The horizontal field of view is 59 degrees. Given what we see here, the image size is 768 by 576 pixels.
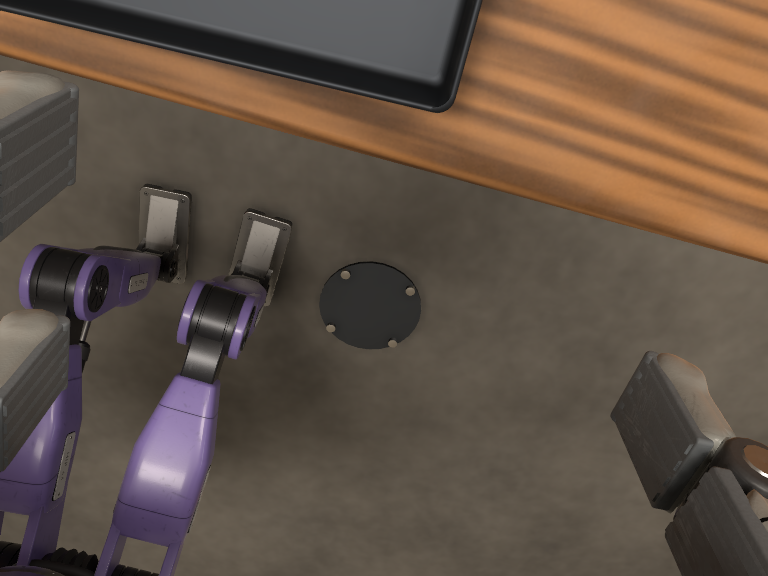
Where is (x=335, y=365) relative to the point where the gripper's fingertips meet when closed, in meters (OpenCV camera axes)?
(-0.106, 0.170, 1.402)

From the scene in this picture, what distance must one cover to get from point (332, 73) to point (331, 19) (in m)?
0.034

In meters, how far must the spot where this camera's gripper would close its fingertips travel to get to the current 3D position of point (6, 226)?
0.073

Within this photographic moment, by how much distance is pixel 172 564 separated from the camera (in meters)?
0.908

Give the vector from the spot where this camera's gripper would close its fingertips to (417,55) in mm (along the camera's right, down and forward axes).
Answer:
(24, -144, 247)

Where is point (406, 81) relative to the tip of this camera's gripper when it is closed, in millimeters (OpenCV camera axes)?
(18, -130, 251)

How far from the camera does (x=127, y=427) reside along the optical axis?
1.687m

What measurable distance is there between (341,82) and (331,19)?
4.7cm

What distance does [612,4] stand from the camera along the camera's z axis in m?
0.385

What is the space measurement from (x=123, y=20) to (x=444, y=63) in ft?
0.604

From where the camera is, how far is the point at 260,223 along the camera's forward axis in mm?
1353

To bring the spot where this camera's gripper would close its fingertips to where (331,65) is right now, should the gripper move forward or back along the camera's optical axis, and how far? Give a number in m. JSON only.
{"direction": "forward", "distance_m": 0.245}

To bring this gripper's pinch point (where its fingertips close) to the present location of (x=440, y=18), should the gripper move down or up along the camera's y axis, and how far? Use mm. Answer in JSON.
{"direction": "up", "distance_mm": 162}

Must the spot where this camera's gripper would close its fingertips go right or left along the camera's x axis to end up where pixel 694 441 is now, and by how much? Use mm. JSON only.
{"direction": "right", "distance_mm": 65}

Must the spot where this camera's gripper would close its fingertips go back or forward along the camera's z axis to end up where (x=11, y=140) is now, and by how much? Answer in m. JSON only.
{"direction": "back", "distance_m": 0.048}

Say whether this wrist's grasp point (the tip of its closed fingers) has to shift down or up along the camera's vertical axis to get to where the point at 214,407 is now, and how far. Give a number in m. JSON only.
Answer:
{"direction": "down", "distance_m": 0.157}

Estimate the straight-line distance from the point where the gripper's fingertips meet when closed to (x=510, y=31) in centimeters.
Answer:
29.8

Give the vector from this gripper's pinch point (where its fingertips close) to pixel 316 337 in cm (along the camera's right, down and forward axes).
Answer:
(-14.6, 10.3, 136.5)

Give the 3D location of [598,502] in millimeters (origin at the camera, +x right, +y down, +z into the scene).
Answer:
(549, 549, 1740)

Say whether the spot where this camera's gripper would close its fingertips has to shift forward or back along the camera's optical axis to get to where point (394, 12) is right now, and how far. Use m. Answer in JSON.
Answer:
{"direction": "forward", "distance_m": 0.235}
